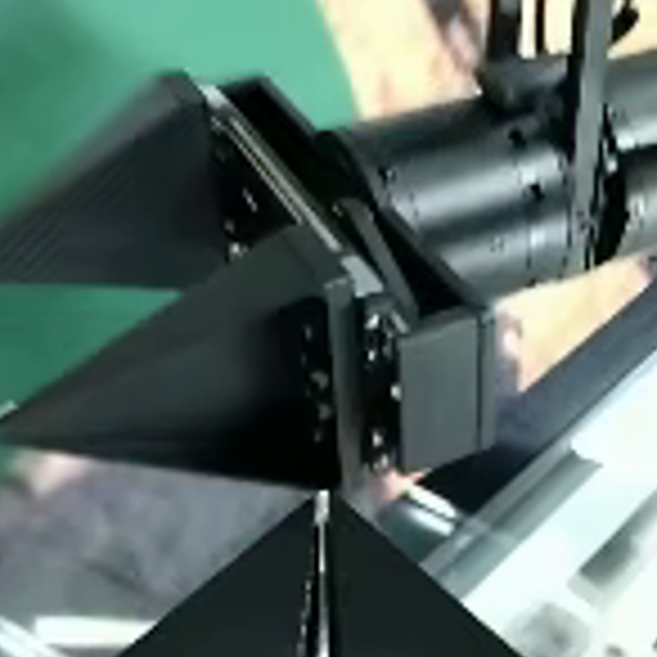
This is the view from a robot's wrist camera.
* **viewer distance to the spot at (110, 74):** 450 millimeters.
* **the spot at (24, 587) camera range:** 438 millimeters.
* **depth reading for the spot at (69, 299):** 443 millimeters.
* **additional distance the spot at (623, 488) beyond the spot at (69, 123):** 235 millimeters.
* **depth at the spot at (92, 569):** 458 millimeters.
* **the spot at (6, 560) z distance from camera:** 433 millimeters.
